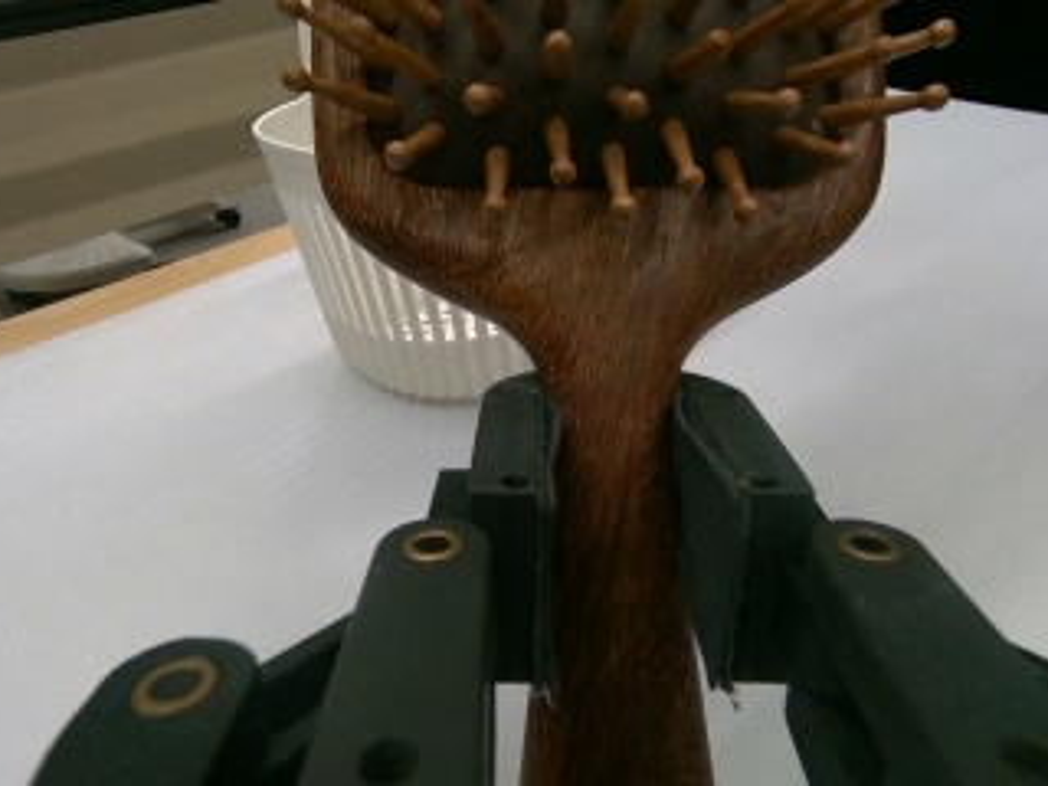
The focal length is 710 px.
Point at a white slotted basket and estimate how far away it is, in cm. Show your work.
Position in the image: (414, 342)
Endpoints: (259, 149), (468, 397)
Span in pixels = sqrt((468 - 259)^2 + (397 - 149)^2) = 324 px
Physical span ≈ 11.4 cm
Depth = focal length * physical span / span in pixels = 710 * 11.4 / 324 = 25.0 cm
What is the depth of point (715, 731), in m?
0.17
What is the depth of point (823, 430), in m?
0.25
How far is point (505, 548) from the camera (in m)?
0.07
